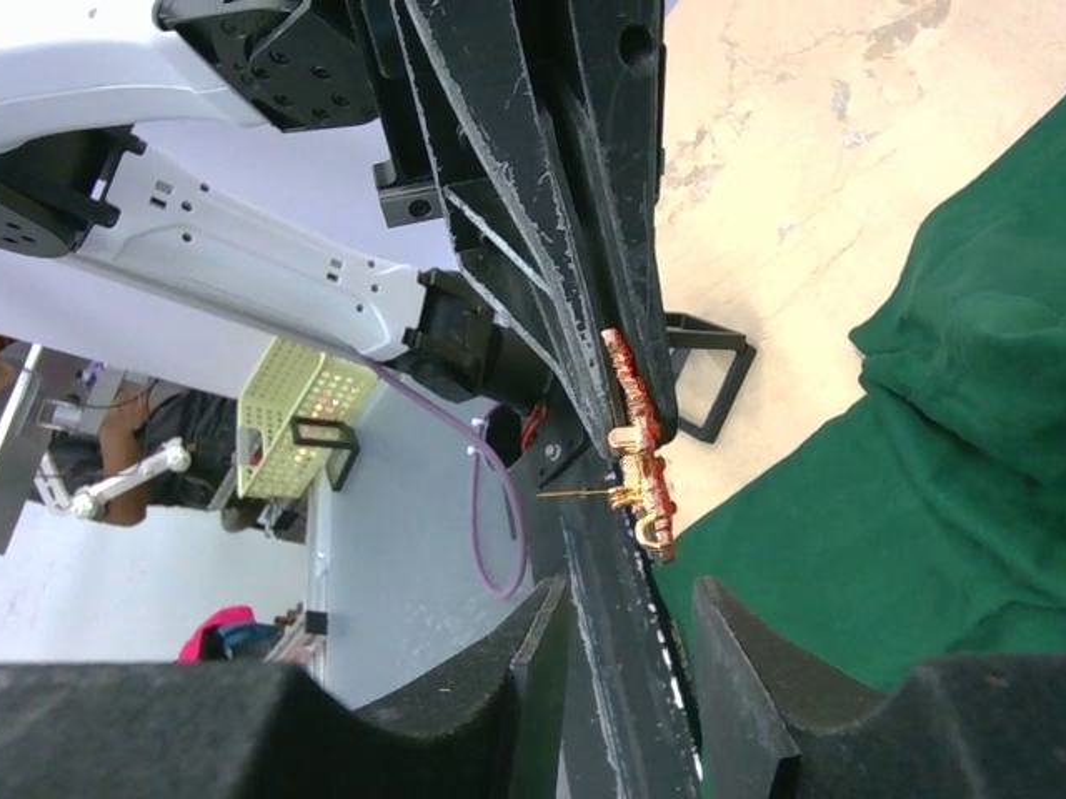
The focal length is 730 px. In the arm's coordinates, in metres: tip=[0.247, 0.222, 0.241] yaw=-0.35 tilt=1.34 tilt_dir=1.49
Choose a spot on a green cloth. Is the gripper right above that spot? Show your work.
Green cloth: at (1063, 495)
Where the gripper would land: (1060, 676)
Offset right in the image ≈ 0.022 m
Offset up in the image ≈ 0.068 m
Image right, in the arm's axes = (cos(yaw), sin(yaw)) = (cos(-0.35), sin(-0.35)) = (0.939, -0.343)
Image up, in the arm's axes = (-sin(yaw), cos(yaw)) = (0.343, 0.939)
Move = offset right × image right + offset up × image up = 0.022 × (0.939, -0.343) + 0.068 × (0.343, 0.939) = (0.044, 0.056) m
New position = tip + move = (0.247, 0.222) + (0.044, 0.056) = (0.291, 0.278) m
Distance to move = √(0.044² + 0.056²) = 0.071 m
Lined up (within 0.02 m)? 0.071 ≥ 0.02, so no
